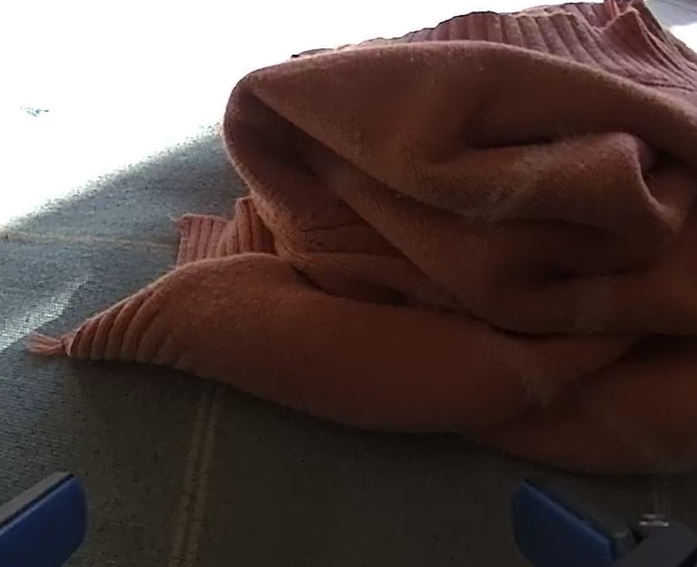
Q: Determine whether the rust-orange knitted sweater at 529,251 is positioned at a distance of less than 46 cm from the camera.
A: Yes.
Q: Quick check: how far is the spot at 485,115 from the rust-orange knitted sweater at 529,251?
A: 4.3 cm.
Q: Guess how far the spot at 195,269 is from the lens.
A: 20.6 cm.
